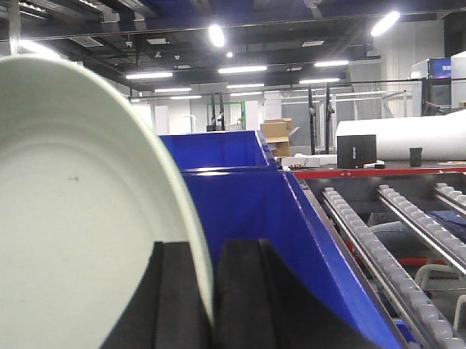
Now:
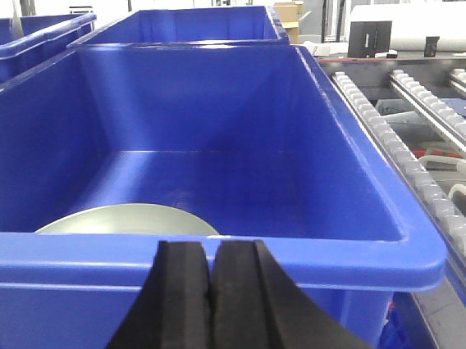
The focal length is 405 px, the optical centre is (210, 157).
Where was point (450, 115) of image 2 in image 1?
[437, 230]
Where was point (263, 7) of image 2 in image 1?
[253, 132]
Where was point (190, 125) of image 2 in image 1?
hidden
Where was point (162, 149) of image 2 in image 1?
hidden
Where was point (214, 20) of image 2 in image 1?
[210, 144]
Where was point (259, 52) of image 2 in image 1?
[251, 178]
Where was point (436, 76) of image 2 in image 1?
[420, 190]
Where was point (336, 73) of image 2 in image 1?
[326, 188]
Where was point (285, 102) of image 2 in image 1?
[277, 223]
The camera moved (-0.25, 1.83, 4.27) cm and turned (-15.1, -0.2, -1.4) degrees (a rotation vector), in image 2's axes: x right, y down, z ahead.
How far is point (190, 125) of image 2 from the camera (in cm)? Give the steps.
Match in image 1: hidden, so can't triangulate
Depth ≈ 63.0 cm
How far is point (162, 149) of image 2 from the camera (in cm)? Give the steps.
Match in image 1: hidden, so can't triangulate
Depth ≈ 65.1 cm
